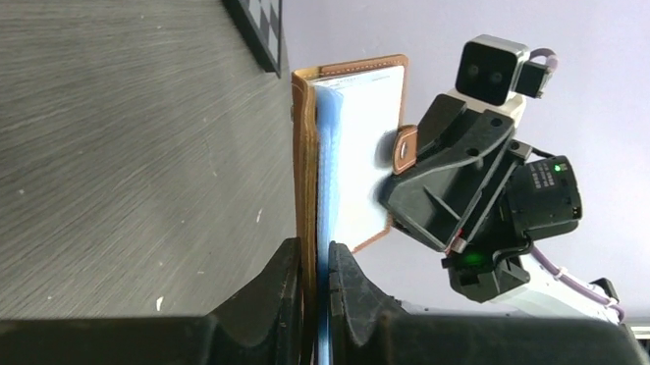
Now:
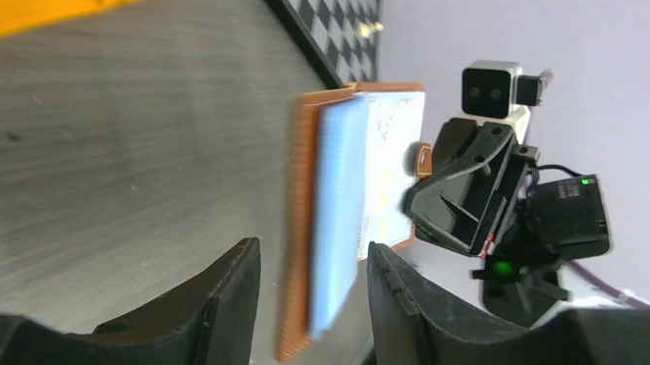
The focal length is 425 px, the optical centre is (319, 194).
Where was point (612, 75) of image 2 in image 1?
[508, 27]
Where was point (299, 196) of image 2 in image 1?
moved
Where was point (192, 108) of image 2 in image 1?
[88, 62]
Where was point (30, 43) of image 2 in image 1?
out of view
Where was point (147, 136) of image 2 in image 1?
[30, 110]
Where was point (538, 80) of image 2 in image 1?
moved
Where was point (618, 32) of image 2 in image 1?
out of view
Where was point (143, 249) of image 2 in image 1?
[46, 275]
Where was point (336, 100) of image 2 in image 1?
moved
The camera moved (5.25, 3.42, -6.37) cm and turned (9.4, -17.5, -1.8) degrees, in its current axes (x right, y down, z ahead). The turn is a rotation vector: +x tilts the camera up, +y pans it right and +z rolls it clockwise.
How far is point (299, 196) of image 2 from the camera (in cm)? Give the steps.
Match in image 1: it moved, so can't triangulate
Depth by eye ≈ 15.1 cm
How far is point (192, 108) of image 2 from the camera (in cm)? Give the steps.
Match in image 1: (88, 62)
Lens distortion: small
Corrected for the turn = (88, 62) rotated by (-9.4, 17.5, 1.8) degrees = (244, 141)
Shift in x = 244 - 192 = 52 px
Pixels from centre = 244 - 319 = -75 px
Depth = (focal length · move right - pixels from centre · move ahead) / shift = (425 · 5.25 - (-75) · (-6.37)) / 52 = (2231.25 - 477.75) / 52 = 1753.5 / 52 = 33.7 cm
